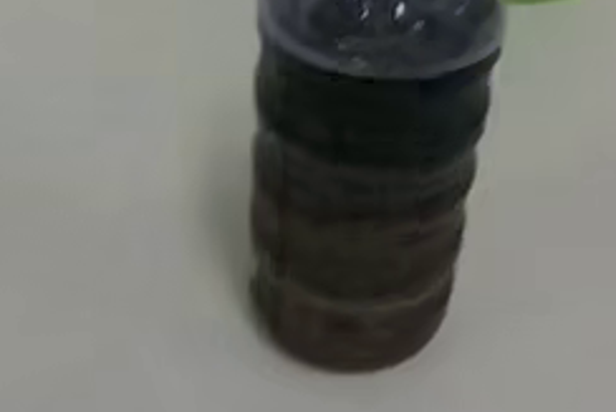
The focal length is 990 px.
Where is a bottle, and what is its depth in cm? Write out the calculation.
Pixel: (374, 79)
Edge pixels: (258, 61), (493, 70)
Apparent size = √((493 − 258)² + (70 − 61)²) = 235 px
Actual size ≈ 6.3 cm
Distance = focal length × actual size / apparent size = 990 × 6.3 / 235 = 26.5 cm
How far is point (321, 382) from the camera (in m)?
0.312
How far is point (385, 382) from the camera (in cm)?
31.4
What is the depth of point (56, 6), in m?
0.482
